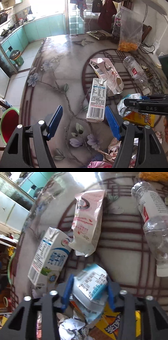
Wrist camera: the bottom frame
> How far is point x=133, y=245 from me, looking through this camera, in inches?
5.6
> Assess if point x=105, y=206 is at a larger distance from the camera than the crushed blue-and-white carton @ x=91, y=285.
Yes.
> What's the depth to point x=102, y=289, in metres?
0.092
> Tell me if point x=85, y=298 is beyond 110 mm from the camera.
No.
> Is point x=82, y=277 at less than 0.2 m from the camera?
Yes.
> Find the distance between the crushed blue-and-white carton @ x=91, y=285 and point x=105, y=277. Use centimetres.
1.8
